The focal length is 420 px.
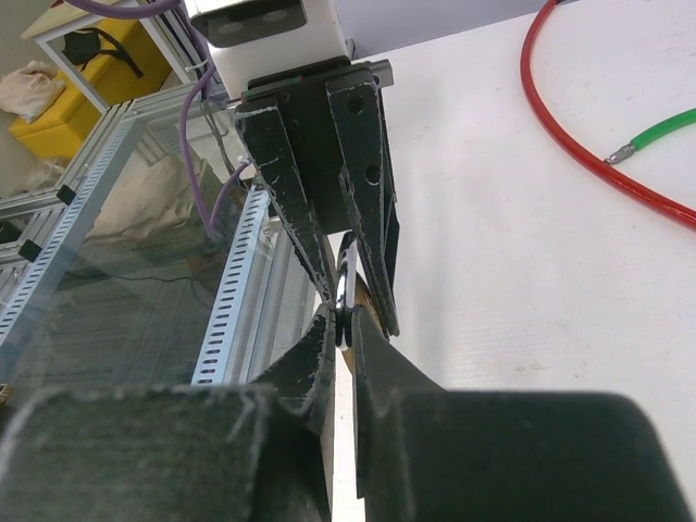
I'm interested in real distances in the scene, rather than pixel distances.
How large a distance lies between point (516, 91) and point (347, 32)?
1.173 feet

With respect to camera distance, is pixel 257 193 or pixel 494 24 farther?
pixel 494 24

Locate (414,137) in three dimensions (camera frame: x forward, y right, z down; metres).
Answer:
(0.543, 0.084, -0.162)

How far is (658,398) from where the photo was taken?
29.6cm

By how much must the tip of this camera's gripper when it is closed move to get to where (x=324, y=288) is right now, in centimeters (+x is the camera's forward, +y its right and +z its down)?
(5.7, -1.1, -0.6)

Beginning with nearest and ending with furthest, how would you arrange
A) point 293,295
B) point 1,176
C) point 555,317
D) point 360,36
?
point 555,317
point 293,295
point 360,36
point 1,176

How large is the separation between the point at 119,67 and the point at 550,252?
2.802 meters

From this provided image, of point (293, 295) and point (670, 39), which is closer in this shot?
point (293, 295)

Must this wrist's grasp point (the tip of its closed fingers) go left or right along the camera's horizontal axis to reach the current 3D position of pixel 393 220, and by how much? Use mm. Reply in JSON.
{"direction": "right", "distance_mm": 27}

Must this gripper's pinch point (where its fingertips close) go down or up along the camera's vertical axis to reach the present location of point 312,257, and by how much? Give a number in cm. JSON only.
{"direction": "up", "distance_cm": 2.1}

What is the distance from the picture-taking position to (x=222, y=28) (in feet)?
0.530

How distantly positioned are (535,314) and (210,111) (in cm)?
70.9

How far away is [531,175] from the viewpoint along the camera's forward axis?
0.447 metres

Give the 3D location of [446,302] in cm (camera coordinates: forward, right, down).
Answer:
(39.2, 9.0, 3.6)

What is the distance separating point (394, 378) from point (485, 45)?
0.660 meters

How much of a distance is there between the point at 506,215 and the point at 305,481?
16.15 inches

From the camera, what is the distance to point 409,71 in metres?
0.636

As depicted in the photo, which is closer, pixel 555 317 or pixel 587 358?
pixel 587 358

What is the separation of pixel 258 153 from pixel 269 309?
0.944ft

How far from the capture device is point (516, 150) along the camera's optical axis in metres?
0.475

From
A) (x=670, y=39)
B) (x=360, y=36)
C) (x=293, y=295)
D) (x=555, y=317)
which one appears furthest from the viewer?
(x=360, y=36)

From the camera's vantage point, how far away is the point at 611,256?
1.205 ft

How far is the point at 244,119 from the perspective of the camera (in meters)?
0.182

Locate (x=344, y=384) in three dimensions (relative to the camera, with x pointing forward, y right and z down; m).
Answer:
(0.377, -0.005, 0.107)

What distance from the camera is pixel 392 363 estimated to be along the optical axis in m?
0.091

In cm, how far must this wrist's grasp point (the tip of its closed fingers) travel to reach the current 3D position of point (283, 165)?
8.3

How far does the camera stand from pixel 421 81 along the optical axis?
2.003 feet
